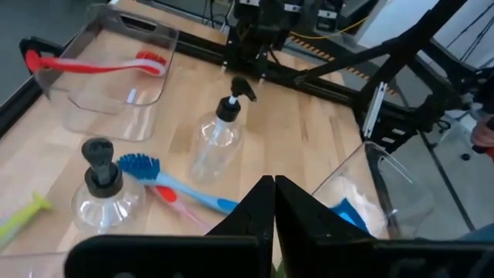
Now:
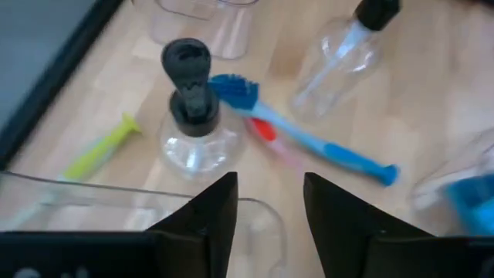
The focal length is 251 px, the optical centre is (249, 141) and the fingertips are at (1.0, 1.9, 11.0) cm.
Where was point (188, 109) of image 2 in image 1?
[99, 178]
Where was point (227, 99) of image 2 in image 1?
[132, 172]
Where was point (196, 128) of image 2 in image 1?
[105, 191]
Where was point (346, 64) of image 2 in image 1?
[219, 141]
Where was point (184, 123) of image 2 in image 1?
[95, 188]
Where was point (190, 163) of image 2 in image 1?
[100, 220]
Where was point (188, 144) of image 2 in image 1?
[99, 205]
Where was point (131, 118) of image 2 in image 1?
[42, 197]
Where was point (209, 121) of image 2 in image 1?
[116, 185]
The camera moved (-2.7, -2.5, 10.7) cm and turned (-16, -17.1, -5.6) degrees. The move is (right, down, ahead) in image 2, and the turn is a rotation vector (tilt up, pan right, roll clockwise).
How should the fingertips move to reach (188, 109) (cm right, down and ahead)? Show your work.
In image 1: (99, 178)
Lens distortion: small
Corrected for the turn = (99, 178) rotated by (16, 17.1, 5.6) degrees = (188, 97)
Shift in y = 97 - 109 = -12 px
Pixels from centre = 97 - 141 = -44 px
Depth = (focal length * move down - pixels from centre * move ahead) / shift = (251 * (-2.5) - (-44) * 10.7) / (-12) = (-627.5 - (-470.8)) / (-12) = -156.7 / (-12) = 13.1 cm
Right of the camera = (x - centre x) * depth / focal length = (188 - 249) * 13.1 / 251 = -3.2 cm
Down from the camera = (y - centre y) * depth / focal length = (109 - 141) * 13.1 / 251 = -1.7 cm
From the fingertips = (right, down, depth) - fingertips = (-3.2, -1.7, 13.1) - (1.0, 1.9, 11.0) = (-4.2, -3.6, 2.1) cm
Between the fingers? no
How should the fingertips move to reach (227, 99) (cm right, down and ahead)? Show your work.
In image 1: (132, 172)
Lens distortion: small, but the shift is too small to rely on once the turn is undone
Depth by eye ~ 29.2 cm
Right of the camera = (x - centre x) * depth / focal length = (227 - 249) * 29.2 / 251 = -2.6 cm
Down from the camera = (y - centre y) * depth / focal length = (99 - 141) * 29.2 / 251 = -4.9 cm
From the fingertips = (right, down, depth) - fingertips = (-2.6, -4.9, 29.2) - (1.0, 1.9, 11.0) = (-3.6, -6.8, 18.2) cm
Between the fingers? no
